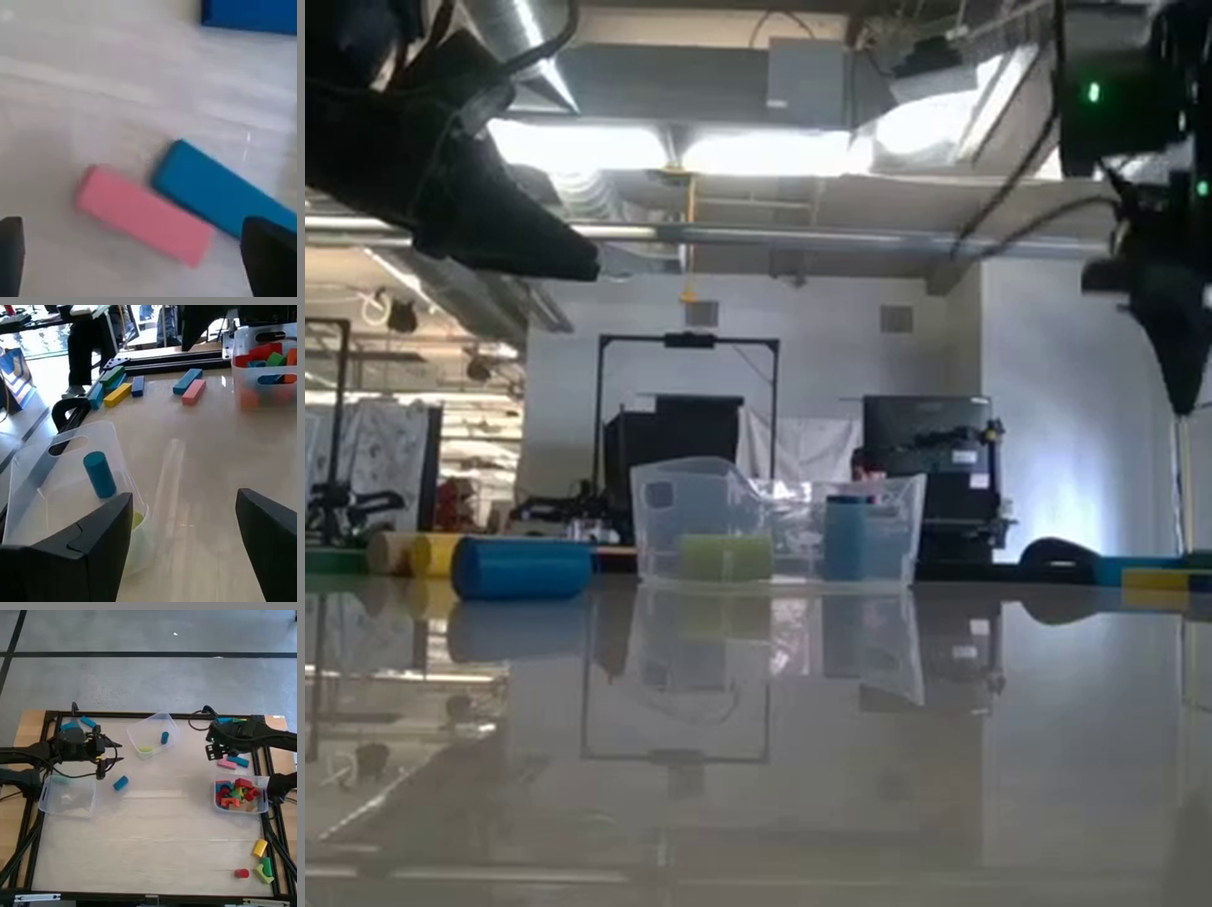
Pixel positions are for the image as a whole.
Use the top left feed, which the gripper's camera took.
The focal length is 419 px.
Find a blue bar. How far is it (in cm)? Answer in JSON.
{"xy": [230, 204], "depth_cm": 22.5}
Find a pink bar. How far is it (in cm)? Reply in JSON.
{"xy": [146, 214], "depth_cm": 22.1}
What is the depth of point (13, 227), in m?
0.095
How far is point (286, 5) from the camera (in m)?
0.226
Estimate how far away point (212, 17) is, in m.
0.223
